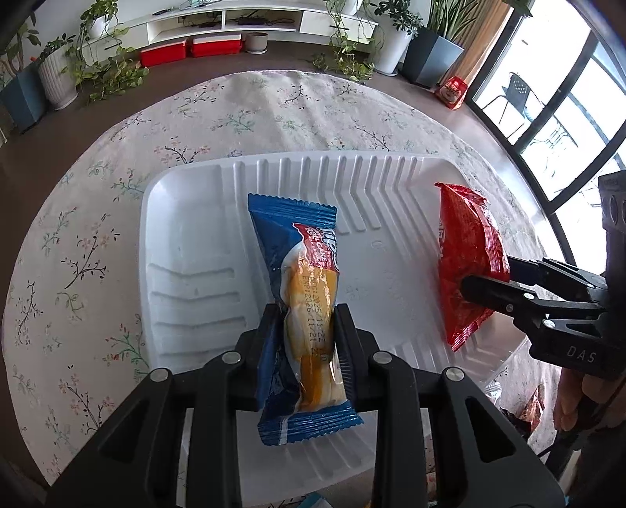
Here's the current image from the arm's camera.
Locate the blue roll-cake packet and estimate the distance from the camera (inches). If it isn't there, say 'missing'.
Answer: 302,274, 4.5 in
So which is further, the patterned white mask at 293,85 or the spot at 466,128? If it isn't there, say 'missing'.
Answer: missing
Give me the depth of the white ribbed tray at 188,172. If it isn't there, say 'missing'.
Answer: Estimated at 5.4 in.
Is there a red snack packet in view? Answer yes or no.
Answer: yes
Tell me the distance from the viewpoint to the spot at 469,293.
Answer: About 5.4 in from the camera.
